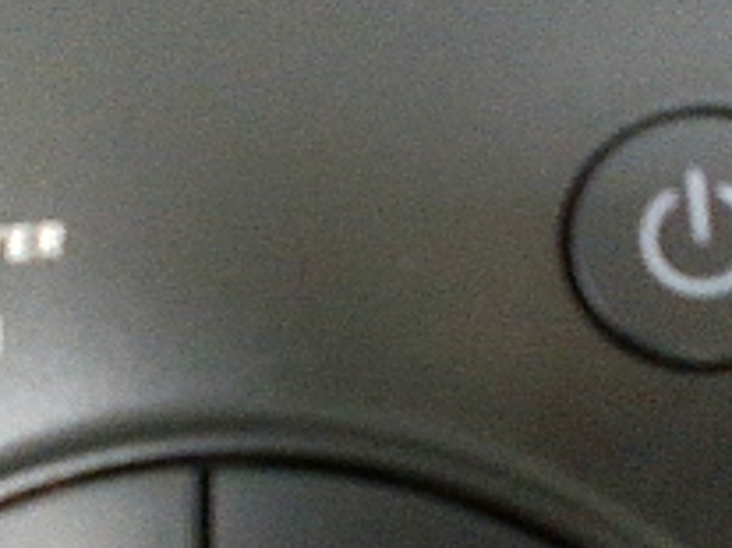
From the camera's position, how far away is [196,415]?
0.052 meters

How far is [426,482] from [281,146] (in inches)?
0.72

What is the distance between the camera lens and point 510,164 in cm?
5.2

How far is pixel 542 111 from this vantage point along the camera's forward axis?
2.06 inches

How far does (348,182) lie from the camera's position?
5.3 cm

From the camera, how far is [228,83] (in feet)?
0.182

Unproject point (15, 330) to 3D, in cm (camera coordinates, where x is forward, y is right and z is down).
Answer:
(5.5, -1.8, 0.3)

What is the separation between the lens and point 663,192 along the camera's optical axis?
5.0 cm

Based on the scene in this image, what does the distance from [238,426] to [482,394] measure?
0.038 feet

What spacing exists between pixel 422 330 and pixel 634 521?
0.013 meters

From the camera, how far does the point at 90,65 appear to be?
57mm

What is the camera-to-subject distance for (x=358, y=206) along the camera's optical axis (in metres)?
0.053

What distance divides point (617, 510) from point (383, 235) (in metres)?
0.017

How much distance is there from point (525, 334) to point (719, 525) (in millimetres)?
12

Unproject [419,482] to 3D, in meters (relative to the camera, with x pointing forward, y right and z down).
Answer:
(0.049, 0.002, 0.009)

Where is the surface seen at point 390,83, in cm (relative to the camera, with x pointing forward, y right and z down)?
(5.4, 0.1, -0.9)

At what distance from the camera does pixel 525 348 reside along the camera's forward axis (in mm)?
50
